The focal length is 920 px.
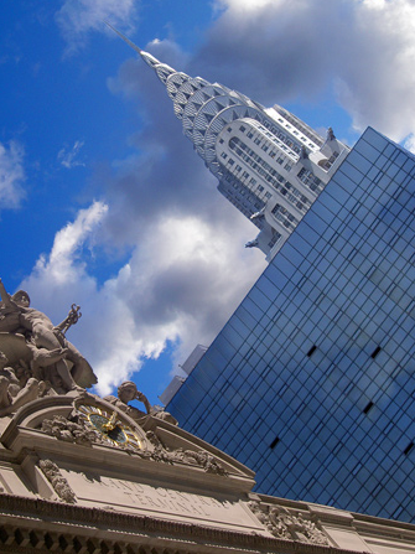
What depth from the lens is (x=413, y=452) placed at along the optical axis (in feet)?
260

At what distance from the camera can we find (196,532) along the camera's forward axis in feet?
85.5

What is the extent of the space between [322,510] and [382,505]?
4751 cm

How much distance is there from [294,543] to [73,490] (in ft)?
25.6

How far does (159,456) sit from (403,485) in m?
54.2

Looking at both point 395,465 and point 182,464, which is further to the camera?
point 395,465

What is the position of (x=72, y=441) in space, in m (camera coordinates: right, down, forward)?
(-3.95, 4.82, 27.05)

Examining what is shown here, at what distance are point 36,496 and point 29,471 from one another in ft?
5.44

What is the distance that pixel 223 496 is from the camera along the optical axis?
31066 mm

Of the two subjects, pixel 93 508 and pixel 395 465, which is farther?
pixel 395 465

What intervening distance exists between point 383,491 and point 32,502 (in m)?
62.5

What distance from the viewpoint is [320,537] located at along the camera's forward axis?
32231 mm

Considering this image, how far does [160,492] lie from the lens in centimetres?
2856

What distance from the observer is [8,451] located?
2577 centimetres

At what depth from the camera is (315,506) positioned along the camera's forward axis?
34.6 metres

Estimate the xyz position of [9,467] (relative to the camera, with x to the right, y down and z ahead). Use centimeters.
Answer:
(-543, 523, 2529)

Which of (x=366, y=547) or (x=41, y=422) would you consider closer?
(x=41, y=422)

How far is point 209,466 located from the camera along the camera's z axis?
102 feet

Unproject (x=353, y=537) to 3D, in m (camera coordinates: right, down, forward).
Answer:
(5.38, 9.58, 34.23)

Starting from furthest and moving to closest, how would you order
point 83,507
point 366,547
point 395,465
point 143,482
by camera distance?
point 395,465 > point 366,547 > point 143,482 > point 83,507

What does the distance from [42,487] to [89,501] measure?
1437 millimetres

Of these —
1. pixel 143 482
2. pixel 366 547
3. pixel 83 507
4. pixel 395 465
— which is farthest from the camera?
pixel 395 465

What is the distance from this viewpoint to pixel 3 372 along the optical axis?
30156 millimetres
